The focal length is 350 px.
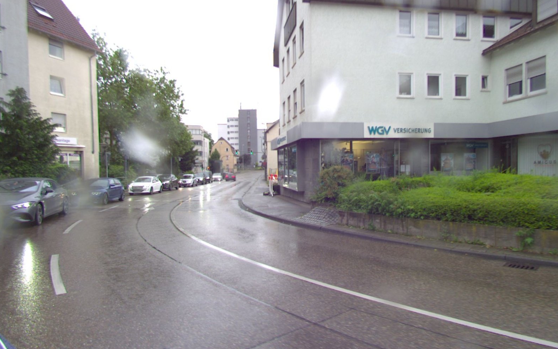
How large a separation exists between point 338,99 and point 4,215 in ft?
42.2

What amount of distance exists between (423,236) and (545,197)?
2.55m

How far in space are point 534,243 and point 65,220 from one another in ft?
44.6

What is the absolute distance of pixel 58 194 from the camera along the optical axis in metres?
13.4

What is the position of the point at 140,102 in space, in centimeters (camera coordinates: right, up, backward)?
(-1400, 706, -3582)

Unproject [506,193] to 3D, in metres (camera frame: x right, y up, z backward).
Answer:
(4.96, -0.41, -7.60)

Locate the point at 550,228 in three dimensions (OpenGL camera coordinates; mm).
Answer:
(5182, -996, -6620)

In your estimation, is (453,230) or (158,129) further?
(158,129)

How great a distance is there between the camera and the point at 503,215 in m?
7.18

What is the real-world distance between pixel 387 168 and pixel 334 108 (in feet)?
12.6

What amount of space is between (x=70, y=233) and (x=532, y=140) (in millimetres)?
17548

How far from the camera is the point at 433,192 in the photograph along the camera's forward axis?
8796 mm

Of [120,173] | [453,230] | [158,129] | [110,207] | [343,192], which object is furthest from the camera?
[158,129]

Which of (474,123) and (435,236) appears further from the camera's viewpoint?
(474,123)

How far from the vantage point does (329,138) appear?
15.8 meters

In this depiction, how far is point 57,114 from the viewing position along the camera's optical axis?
87.6ft

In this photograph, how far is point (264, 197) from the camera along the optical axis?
22.3 metres

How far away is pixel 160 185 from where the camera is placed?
3083 cm

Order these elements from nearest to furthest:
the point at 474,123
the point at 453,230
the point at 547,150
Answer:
1. the point at 453,230
2. the point at 547,150
3. the point at 474,123

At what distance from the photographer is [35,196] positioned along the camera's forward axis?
38.6 feet

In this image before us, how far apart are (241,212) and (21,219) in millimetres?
7724

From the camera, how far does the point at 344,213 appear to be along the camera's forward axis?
1045 centimetres
